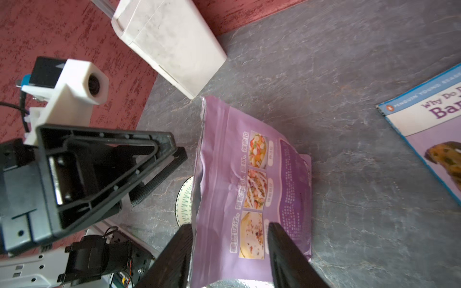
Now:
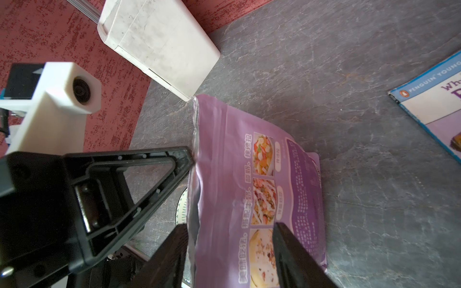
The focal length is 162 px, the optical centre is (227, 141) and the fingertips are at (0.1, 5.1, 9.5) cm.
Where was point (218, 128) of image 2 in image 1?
[221, 124]
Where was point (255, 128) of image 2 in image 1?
[253, 128]
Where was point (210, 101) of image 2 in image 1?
[215, 102]
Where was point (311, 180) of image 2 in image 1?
[300, 177]
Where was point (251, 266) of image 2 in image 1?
[240, 240]
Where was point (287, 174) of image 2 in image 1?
[278, 169]
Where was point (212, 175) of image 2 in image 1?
[213, 162]
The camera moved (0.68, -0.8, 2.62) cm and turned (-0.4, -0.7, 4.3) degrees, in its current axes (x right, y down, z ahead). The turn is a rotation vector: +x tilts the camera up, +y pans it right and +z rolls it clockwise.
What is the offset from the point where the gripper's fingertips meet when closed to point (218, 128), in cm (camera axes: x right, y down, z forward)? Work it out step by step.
Same point in image 1: (221, 124)
Lens distortion: small
Corrected for the turn = (221, 124) rotated by (0.4, 0.7, -4.3) degrees = (222, 123)
Parallax in y = 123 - 128 = -5 px, too small to triangulate
Estimated depth ~ 13.8 cm
Right of the camera = (x - centre x) * depth / focal length = (218 - 227) * 13.8 / 162 = -0.8 cm
Down from the camera = (y - centre y) * depth / focal length = (128 - 141) * 13.8 / 162 = -1.1 cm
From the fingertips = (right, down, depth) - fingertips = (-0.8, -1.1, 13.8) - (0.1, 5.1, 9.5) = (-0.9, -6.2, 4.3) cm
Would the fingertips close on that exact spot? no
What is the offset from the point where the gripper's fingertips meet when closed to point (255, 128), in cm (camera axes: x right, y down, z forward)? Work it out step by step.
Same point in image 1: (253, 128)
Lens distortion: small
Corrected for the turn = (253, 128) rotated by (0.4, 0.7, -4.3) degrees = (254, 125)
Parallax in y = 125 - 128 = -3 px, too small to triangulate
Estimated depth ~ 16.2 cm
Right of the camera = (x - centre x) * depth / focal length = (255 - 227) * 16.2 / 162 = 2.8 cm
Down from the camera = (y - centre y) * depth / focal length = (128 - 141) * 16.2 / 162 = -1.3 cm
From the fingertips = (right, down, depth) - fingertips = (2.8, -1.3, 16.2) - (0.1, 5.1, 9.5) = (2.7, -6.4, 6.7) cm
Would the fingertips close on that exact spot? no
